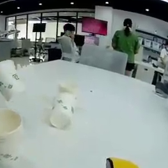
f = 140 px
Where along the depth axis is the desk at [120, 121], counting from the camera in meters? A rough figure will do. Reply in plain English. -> The desk at [120, 121] sits about 0.4 meters away.
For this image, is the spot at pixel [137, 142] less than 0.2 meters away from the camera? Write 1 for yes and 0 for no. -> 0
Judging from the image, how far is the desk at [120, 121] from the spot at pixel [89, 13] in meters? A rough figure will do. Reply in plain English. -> About 6.0 meters, straight-line.
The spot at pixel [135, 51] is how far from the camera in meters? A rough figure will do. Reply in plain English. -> It's roughly 2.4 meters from the lens.
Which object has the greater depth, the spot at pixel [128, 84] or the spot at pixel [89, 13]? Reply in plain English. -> The spot at pixel [89, 13] is the more distant one.
